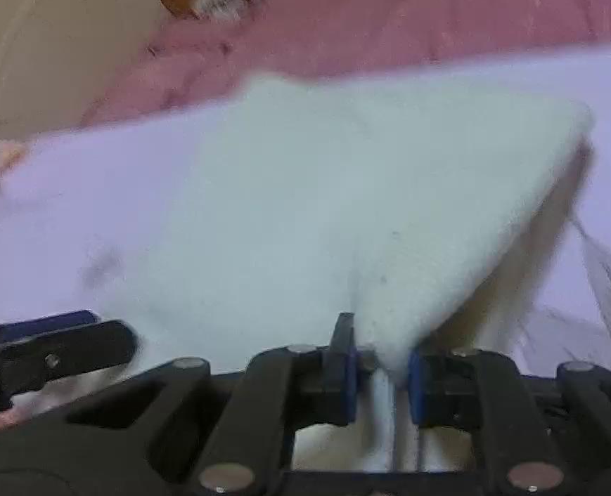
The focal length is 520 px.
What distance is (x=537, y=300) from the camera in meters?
0.19

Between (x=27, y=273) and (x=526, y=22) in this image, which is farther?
(x=526, y=22)

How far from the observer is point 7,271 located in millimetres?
432

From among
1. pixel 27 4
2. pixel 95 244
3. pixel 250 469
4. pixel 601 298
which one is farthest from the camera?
pixel 27 4

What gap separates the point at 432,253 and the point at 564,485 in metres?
0.12

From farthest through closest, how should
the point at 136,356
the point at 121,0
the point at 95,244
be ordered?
the point at 121,0 > the point at 95,244 > the point at 136,356

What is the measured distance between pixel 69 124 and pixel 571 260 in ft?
5.20

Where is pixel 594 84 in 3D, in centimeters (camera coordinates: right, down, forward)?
(15.5, -8.8, 24.4)

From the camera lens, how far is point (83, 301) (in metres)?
0.33

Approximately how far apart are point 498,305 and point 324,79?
3.098ft

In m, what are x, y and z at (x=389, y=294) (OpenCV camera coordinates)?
(0.025, 0.014, 0.158)

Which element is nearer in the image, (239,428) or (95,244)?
(239,428)

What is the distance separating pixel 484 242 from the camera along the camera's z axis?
16.1 cm

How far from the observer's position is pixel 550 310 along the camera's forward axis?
0.18m

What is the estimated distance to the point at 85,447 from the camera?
6.5 centimetres

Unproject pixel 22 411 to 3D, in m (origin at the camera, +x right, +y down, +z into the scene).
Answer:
(-0.179, 0.103, 0.283)

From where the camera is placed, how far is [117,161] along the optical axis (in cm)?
43.7

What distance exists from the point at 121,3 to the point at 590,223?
1.80 m

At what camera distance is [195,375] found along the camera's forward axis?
0.09 metres

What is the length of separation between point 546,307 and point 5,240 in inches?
19.41

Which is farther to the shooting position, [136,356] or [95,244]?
[95,244]

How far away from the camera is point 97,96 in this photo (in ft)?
5.14

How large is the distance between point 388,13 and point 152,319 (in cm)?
112.0
